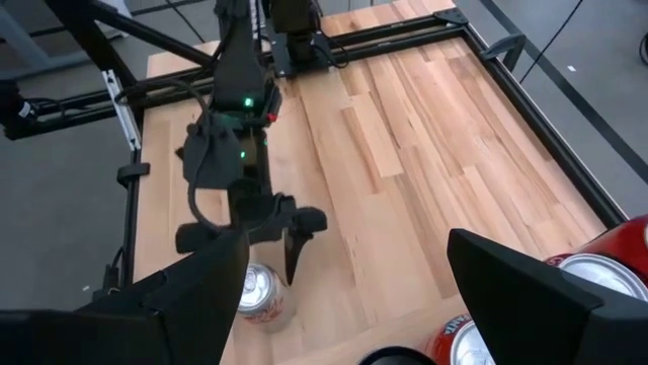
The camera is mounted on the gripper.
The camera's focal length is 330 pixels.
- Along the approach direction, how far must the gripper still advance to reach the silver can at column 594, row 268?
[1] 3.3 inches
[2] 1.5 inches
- [1] 3.3 inches
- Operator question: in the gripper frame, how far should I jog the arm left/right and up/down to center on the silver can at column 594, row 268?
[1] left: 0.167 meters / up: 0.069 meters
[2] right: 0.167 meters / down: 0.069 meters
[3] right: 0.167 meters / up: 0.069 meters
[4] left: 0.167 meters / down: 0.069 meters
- [2] right: 0.167 meters / down: 0.069 meters
